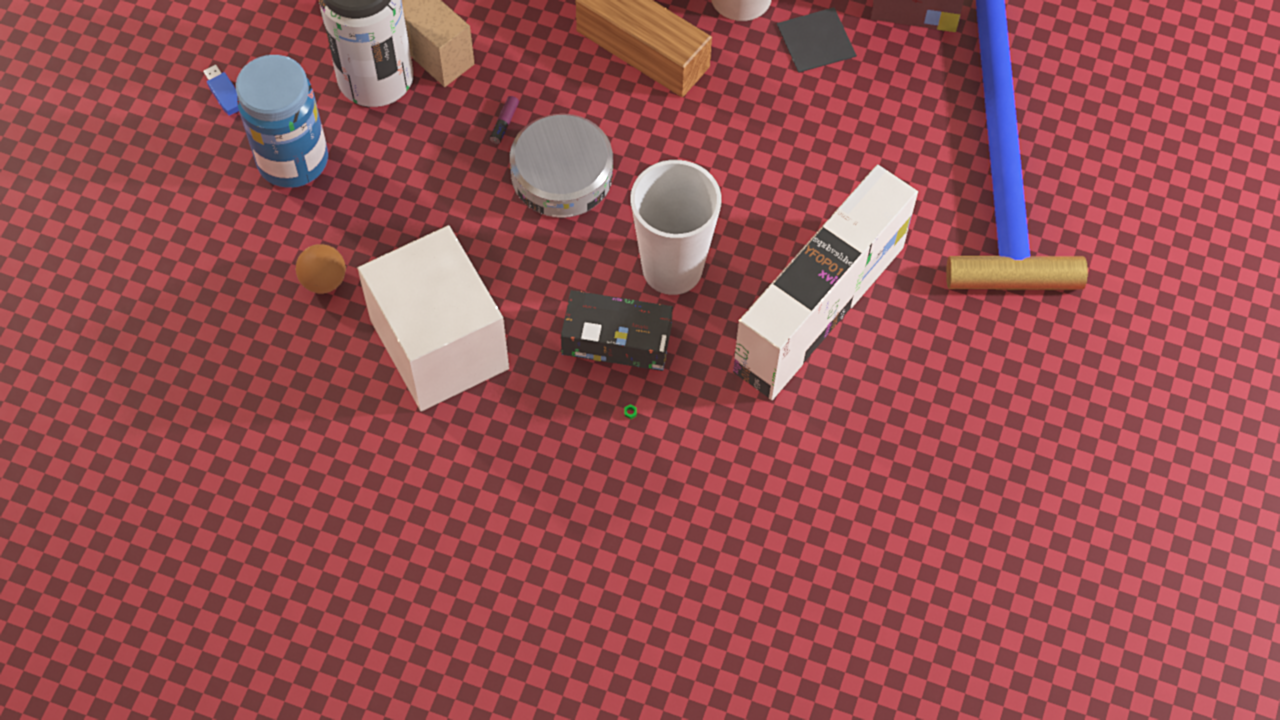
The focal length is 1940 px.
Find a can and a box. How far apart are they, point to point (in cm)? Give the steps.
Can: at (561, 165), depth: about 160.0 cm
Box: at (823, 282), depth: about 148.9 cm
Difference in the image plane: about 22.9 cm
Depth difference = 160.0 - 148.9 = 11.1 cm
Distance = sqrt(difference in the image plane^2 + depth difference^2) = sqrt(22.9^2 + 11.1^2) = 25.4 cm
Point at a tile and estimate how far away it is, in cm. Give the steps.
Pixel: (816, 40)
Opposite edges: (787, 47), (845, 31)
Apparent size = sqrt((845 - 787)^2 + (47 - 31)^2) = 60 px
Physical size: about 5.4 cm
Distance from the camera = focal length * physical size / apparent size = 1940 * 5.4 / 60 = 174.6 cm
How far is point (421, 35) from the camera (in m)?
1.634
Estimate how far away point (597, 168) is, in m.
1.599
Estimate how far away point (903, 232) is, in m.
1.574
